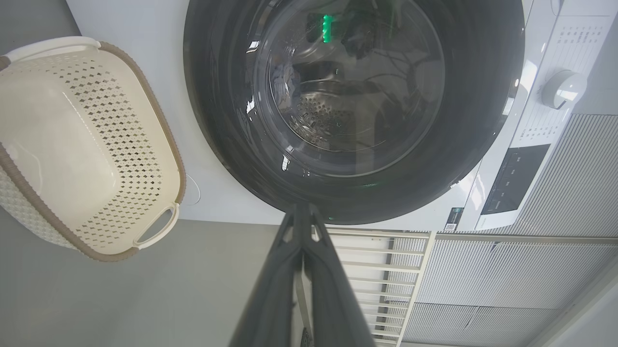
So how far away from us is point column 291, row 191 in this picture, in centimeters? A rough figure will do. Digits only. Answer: 43
